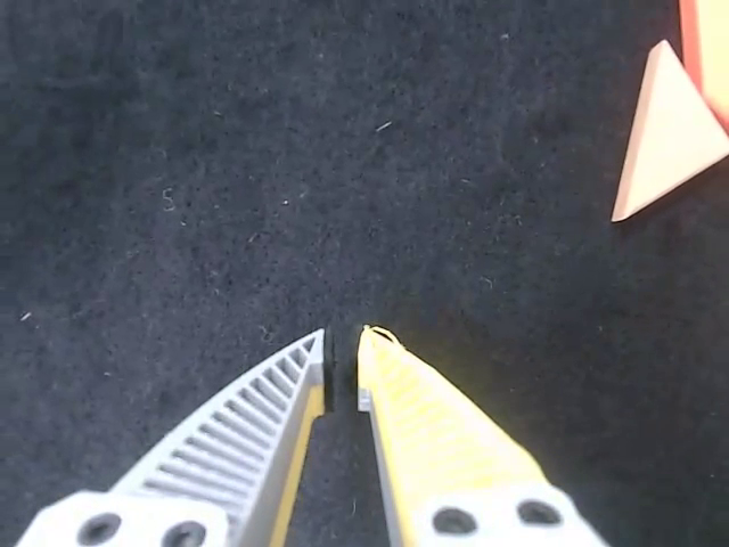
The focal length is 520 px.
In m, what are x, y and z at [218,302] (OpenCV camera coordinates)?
(-0.037, 0.010, 0.143)

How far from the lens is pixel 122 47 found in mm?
145

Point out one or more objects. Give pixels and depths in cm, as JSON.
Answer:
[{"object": "tan triangle", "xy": [671, 130], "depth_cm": 13.4}]

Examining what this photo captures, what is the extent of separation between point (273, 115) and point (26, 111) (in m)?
0.070

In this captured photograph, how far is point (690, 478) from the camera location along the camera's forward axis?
0.139m

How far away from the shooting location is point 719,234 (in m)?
0.140

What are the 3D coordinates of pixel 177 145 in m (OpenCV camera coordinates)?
(-0.049, -0.034, 0.144)

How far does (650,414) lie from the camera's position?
0.140 metres

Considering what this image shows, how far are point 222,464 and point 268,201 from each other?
76 millimetres

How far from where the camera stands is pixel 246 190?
0.144 m

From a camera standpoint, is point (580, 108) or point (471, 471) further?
point (580, 108)

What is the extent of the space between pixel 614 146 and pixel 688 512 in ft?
0.330

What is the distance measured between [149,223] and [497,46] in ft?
0.353

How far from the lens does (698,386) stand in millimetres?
140

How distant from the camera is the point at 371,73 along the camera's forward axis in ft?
0.472

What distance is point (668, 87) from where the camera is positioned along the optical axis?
134mm

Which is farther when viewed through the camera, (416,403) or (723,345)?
(723,345)
